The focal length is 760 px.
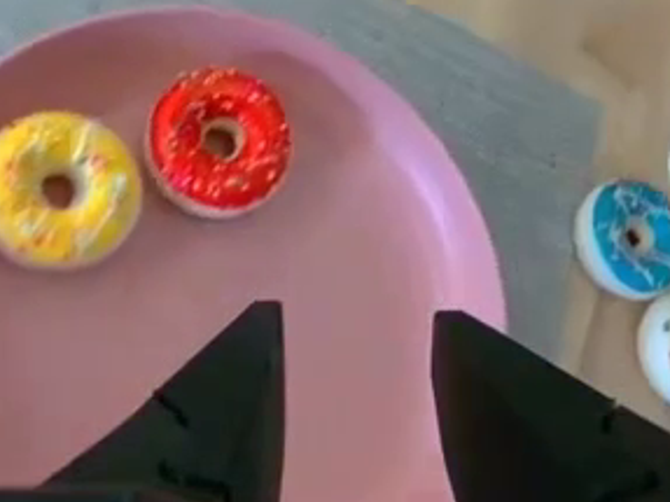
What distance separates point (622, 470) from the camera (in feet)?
0.21

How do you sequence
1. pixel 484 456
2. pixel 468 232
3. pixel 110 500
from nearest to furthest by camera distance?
1. pixel 110 500
2. pixel 484 456
3. pixel 468 232

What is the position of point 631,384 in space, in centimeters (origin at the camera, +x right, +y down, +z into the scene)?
(12.3, 5.5, 32.4)

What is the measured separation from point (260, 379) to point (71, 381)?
0.18 m

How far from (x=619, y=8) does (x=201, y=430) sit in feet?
1.20

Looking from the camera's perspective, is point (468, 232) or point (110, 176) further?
point (468, 232)

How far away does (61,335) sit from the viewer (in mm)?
243

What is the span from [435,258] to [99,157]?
0.13 metres

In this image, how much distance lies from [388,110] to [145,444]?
0.23m

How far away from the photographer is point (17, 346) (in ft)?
0.78

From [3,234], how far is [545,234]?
0.21m

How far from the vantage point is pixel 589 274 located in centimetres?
32.7

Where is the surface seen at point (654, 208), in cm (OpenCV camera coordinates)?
(13.7, -1.8, 33.1)

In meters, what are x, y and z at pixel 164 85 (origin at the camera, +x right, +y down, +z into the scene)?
(-0.060, -0.059, 0.262)

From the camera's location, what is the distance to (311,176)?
283 millimetres

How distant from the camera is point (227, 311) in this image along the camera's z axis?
0.868 feet

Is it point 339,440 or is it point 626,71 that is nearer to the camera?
point 339,440

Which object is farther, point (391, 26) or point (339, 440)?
point (391, 26)

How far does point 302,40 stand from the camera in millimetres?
267

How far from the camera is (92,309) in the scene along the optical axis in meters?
0.25

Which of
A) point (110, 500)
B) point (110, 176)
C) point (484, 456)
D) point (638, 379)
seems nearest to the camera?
point (110, 500)

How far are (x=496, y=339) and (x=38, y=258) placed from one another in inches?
6.86

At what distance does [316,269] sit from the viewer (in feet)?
0.91
